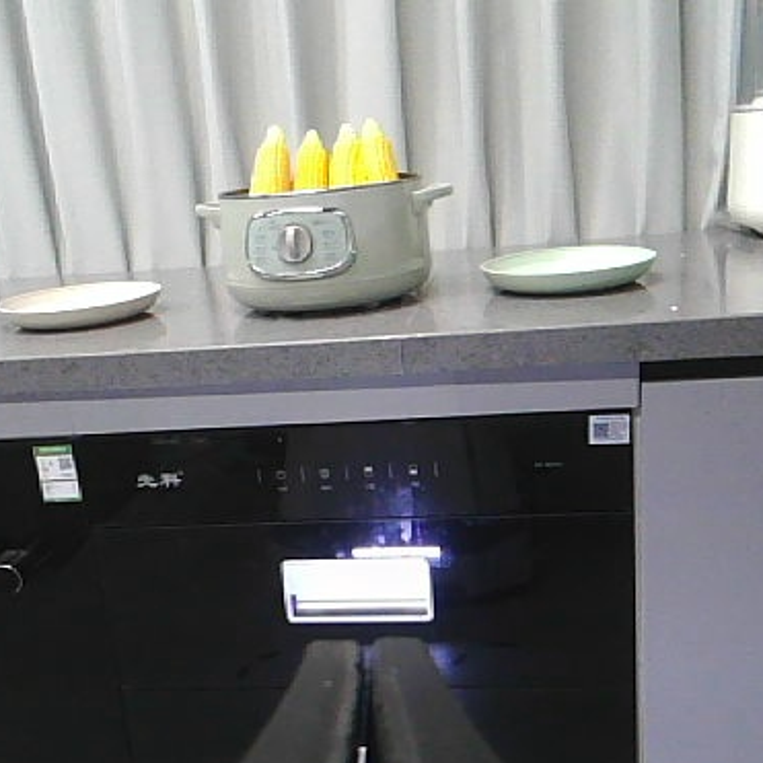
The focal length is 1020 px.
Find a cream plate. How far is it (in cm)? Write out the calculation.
Pixel: (595, 266)
Edges: (489, 277), (652, 261)
Apparent size = √((652 − 489)² + (277 − 261)²) = 164 px
Real size ≈ 17.6 cm
Depth = focal length × real size ÷ apparent size = 1020 × 17.6 ÷ 164 = 109.5 cm
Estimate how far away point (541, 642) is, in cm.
110.4
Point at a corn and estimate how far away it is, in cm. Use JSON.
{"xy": [311, 159], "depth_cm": 124.7}
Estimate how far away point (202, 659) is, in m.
1.169
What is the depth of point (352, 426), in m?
1.050
